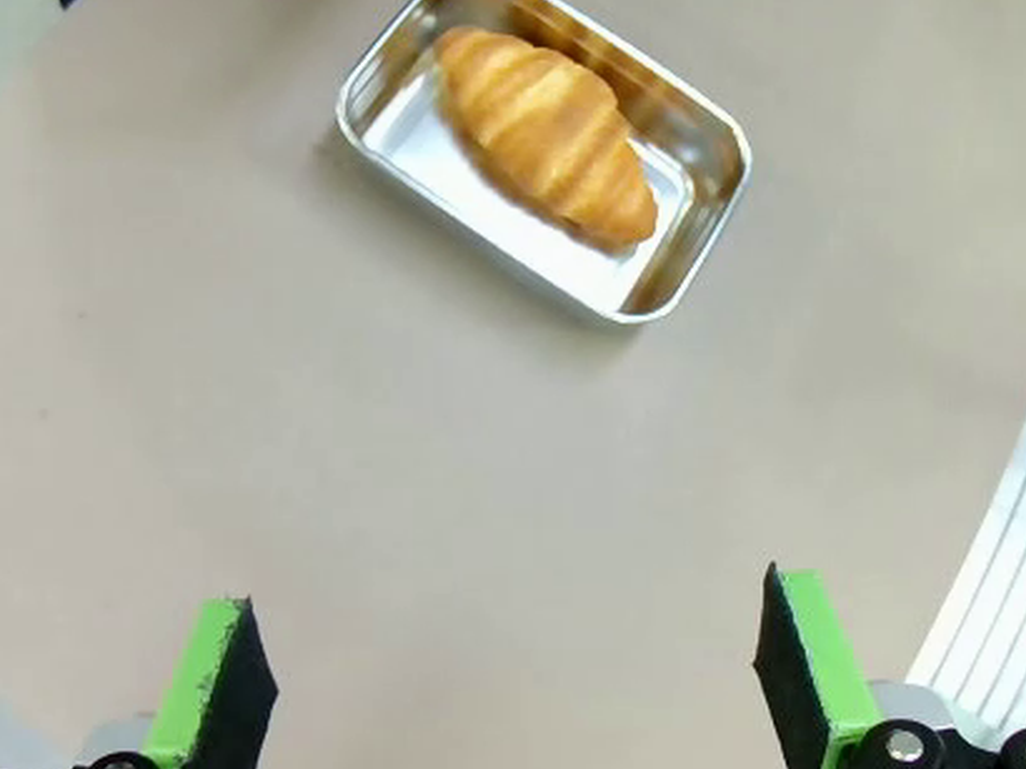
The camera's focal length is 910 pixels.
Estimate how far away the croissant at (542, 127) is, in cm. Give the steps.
True size: about 13.0 cm
Edges: (439, 62), (652, 198)
Size in pixels = sqrt((652 - 439)^2 + (198 - 62)^2) = 253 px
Distance from the camera = focal length * true size / size in pixels = 910 * 13.0 / 253 = 46.8 cm
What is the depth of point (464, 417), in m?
0.44
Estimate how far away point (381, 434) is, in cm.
43.5
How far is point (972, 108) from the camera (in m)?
0.54
